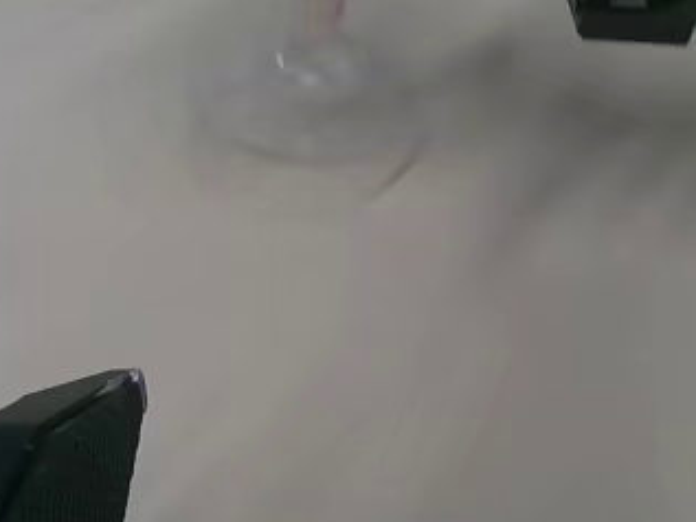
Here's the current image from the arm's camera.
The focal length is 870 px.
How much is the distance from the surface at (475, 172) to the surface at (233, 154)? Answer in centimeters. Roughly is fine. 8cm
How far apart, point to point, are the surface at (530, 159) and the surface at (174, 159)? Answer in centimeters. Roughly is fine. 12cm
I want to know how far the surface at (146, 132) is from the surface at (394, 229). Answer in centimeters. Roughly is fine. 9cm
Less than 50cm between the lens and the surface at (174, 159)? yes
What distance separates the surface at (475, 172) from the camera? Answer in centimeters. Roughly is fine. 28cm
